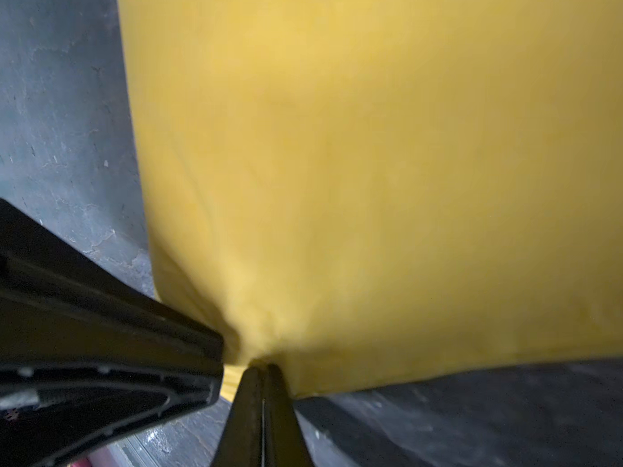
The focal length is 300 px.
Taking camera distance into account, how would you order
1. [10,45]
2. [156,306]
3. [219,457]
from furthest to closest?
1. [10,45]
2. [156,306]
3. [219,457]

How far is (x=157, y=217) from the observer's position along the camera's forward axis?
9.4 centimetres

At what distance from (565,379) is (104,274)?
100 millimetres

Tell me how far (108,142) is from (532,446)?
0.148m

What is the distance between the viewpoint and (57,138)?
0.465 ft

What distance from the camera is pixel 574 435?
5.7cm

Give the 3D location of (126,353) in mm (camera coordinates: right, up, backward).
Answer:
(-45, -27, -68)

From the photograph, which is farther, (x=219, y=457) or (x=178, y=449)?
(x=178, y=449)

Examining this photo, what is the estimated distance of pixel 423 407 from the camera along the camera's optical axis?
0.070 meters

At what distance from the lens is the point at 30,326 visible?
0.057 meters

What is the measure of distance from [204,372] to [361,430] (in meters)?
0.043

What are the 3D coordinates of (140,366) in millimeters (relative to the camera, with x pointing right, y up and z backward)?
(-42, -30, -69)

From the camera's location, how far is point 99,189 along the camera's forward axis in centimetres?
13.1

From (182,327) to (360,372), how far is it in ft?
0.162

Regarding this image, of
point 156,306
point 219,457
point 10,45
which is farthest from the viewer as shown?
point 10,45

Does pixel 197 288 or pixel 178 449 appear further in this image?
pixel 178 449

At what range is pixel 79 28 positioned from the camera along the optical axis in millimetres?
96

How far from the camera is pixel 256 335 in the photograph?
0.086 m

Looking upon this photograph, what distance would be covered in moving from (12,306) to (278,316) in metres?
0.061

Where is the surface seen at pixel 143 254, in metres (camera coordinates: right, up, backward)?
(-0.076, -0.009, -0.126)

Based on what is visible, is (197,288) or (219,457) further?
(197,288)

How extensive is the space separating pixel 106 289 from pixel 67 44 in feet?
0.333

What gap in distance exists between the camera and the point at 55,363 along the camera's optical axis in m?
0.057
